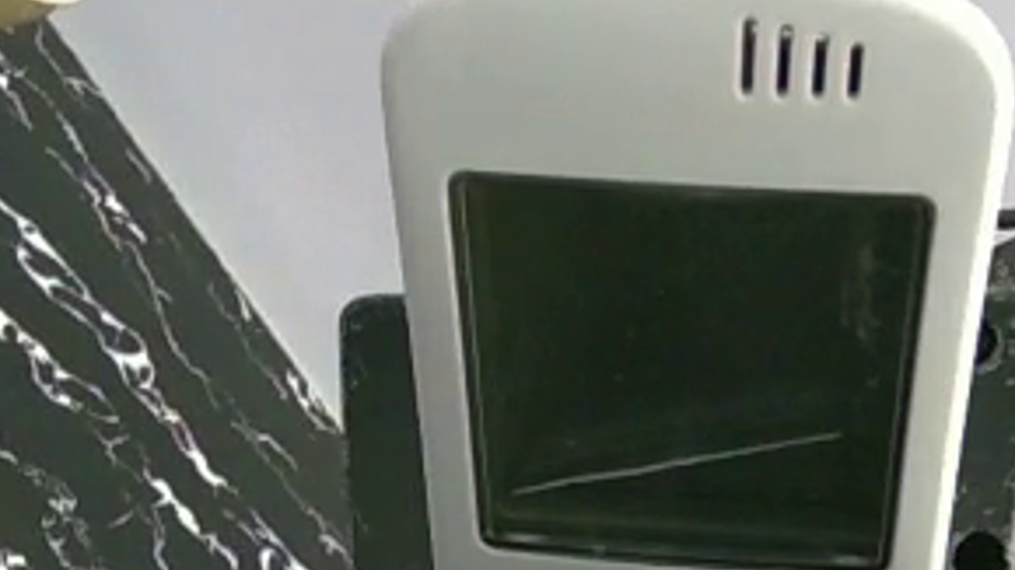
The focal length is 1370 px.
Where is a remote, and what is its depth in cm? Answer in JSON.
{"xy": [694, 166], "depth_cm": 10.3}
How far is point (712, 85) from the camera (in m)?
0.100
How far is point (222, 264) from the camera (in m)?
0.712
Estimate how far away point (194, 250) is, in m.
0.683
